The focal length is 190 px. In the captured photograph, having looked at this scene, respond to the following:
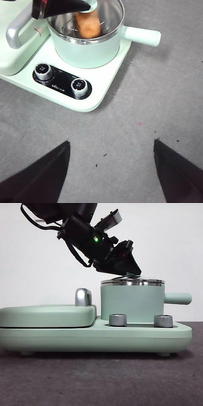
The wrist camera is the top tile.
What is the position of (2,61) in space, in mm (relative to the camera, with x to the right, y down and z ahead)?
(-196, -80, 391)

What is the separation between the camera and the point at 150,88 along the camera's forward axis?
1.550 feet

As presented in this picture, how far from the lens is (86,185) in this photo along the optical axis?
376 mm

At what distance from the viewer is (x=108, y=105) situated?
45.1 centimetres

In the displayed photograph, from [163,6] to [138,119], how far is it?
398 millimetres

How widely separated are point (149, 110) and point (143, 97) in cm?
3.7

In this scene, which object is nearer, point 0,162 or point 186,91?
point 0,162

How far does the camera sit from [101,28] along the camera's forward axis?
438 millimetres

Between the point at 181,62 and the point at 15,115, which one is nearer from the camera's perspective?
the point at 15,115

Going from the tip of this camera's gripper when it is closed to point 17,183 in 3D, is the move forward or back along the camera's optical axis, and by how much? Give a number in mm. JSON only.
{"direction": "back", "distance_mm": 46}

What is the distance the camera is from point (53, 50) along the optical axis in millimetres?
447

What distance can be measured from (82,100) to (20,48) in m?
0.168

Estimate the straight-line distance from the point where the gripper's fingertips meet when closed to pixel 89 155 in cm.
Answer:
29.2

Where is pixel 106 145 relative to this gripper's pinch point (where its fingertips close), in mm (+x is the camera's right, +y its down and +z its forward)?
(3, 66, 287)

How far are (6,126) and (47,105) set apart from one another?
96 mm

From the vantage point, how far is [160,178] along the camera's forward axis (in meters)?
0.107

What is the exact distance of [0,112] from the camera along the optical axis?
44.0cm

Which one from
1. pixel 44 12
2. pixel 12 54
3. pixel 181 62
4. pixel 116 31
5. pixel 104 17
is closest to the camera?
pixel 44 12

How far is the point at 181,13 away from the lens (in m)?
0.590

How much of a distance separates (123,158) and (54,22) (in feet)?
1.038

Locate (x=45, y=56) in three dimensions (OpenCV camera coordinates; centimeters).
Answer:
(-12.7, -10.2, 43.8)

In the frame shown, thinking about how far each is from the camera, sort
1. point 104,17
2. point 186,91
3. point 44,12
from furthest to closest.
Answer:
point 186,91, point 104,17, point 44,12

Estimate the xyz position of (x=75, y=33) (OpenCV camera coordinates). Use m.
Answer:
(-0.059, -0.153, 0.433)

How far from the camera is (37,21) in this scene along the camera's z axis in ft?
1.414

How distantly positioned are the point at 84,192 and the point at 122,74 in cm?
28.7

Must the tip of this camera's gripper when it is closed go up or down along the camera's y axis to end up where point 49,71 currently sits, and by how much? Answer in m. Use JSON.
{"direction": "up", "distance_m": 0.090}

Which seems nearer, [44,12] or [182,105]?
[44,12]
